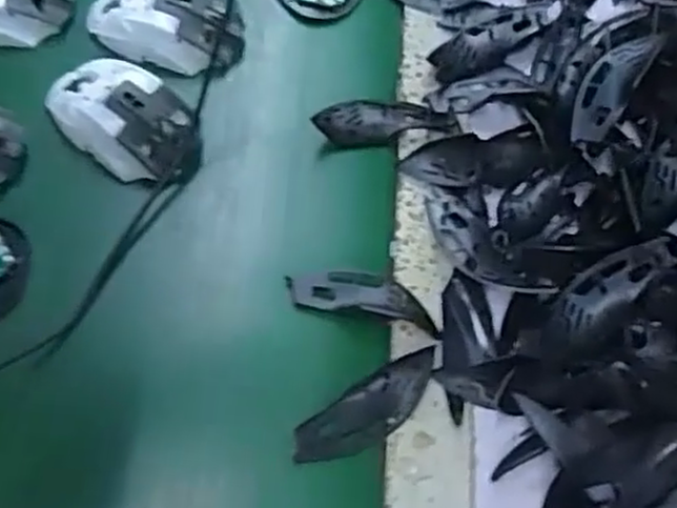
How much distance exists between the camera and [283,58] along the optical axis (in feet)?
1.885

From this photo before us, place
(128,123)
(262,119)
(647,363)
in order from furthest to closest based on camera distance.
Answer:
(262,119), (128,123), (647,363)

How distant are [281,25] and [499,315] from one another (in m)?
0.277

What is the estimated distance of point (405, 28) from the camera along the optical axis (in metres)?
0.589

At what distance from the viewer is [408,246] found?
50.4 centimetres

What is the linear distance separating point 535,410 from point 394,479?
90 millimetres

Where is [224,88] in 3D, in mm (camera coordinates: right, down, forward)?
(-86, -124, 572)

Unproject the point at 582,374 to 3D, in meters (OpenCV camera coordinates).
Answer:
(0.142, 0.070, 0.441)

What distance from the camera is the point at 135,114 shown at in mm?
505

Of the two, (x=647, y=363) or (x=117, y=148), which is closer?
(x=647, y=363)

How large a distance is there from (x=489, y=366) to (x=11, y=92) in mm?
405

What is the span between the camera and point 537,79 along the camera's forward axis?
0.552m

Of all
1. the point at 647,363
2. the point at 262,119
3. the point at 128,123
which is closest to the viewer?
the point at 647,363

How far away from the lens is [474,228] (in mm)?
492

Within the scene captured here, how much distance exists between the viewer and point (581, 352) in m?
0.444

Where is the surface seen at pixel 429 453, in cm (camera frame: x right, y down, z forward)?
(5.4, 11.8, 44.6)

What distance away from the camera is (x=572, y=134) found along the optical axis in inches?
20.00

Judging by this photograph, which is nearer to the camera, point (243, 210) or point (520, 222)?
point (520, 222)

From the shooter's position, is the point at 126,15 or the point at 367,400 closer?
the point at 367,400

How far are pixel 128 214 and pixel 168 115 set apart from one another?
7.4cm

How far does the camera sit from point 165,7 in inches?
21.33

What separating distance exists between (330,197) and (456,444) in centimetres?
21.6

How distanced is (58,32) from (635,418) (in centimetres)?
47.9
